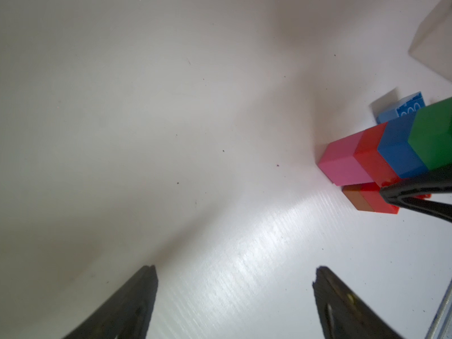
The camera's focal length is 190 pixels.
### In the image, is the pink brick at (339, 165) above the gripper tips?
Yes.

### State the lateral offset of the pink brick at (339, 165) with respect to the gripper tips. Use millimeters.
The horizontal offset in the image from the tool tip to the pink brick at (339, 165) is 96 mm to the right.

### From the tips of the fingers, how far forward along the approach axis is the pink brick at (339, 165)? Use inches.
For the fingertips to be even with the pink brick at (339, 165), the arm must advance 3.8 in.

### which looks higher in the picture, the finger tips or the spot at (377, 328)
In the picture, the finger tips appear higher than the spot at (377, 328).

